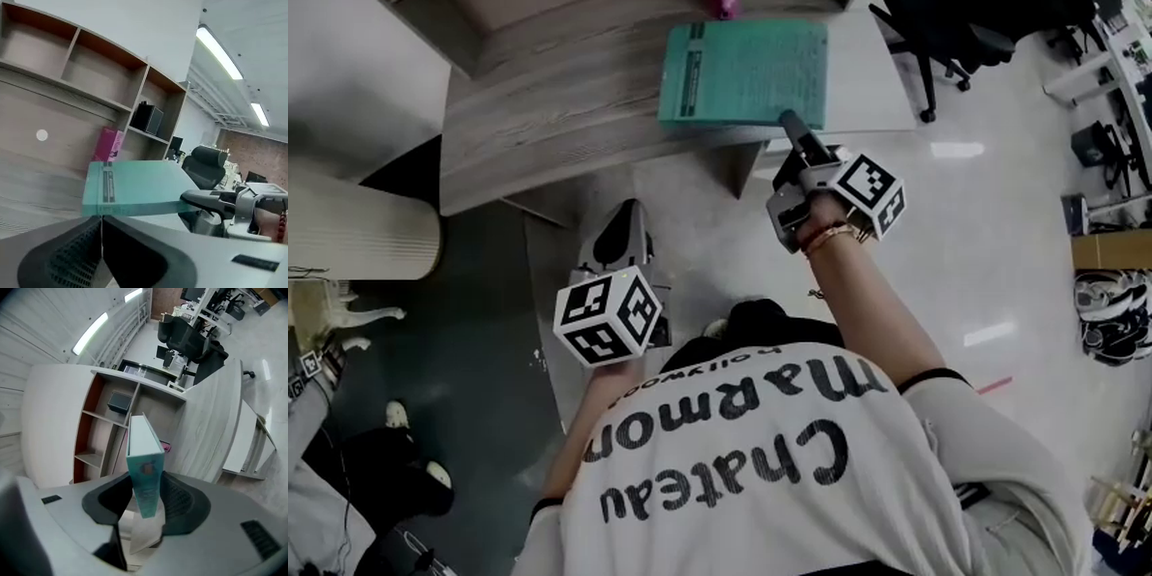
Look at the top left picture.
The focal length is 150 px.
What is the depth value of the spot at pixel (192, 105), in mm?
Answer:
4604mm, roughly.
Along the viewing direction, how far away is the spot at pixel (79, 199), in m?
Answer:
Roughly 0.396m.
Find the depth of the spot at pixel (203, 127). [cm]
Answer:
Somewhere near 507.1cm.
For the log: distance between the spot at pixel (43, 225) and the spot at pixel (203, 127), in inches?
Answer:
About 211.9in, straight-line.
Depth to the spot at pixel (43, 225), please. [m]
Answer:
Maybe 0.229m.
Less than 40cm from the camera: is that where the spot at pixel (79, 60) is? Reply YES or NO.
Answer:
NO
